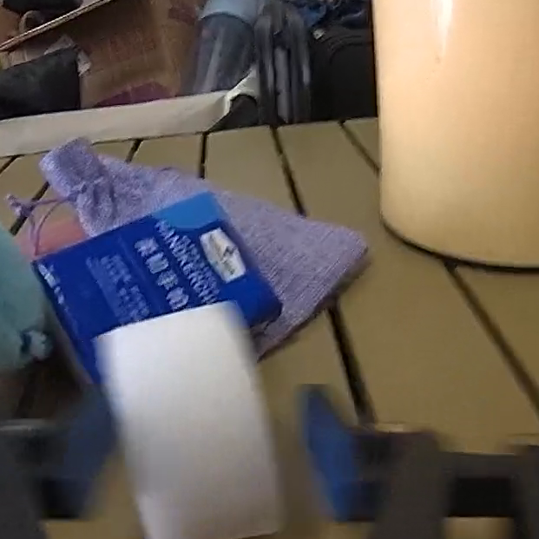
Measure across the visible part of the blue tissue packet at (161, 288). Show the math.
True size ≈ 7.2 cm
Opposite edges: (64, 328), (248, 254)
Size in pixels = √((248 - 64)² + (328 - 254)²) = 198 px
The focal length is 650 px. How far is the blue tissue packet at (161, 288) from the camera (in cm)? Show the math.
Distance from the camera = focal length × true size / size in pixels = 650 × 7.2 / 198 = 23.6 cm
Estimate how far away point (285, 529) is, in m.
0.163
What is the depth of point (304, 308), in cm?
25.6
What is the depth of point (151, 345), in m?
0.147
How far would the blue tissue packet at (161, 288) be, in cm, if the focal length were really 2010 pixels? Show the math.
Distance from the camera = focal length × true size / size in pixels = 2010 × 7.2 / 198 = 73.1 cm
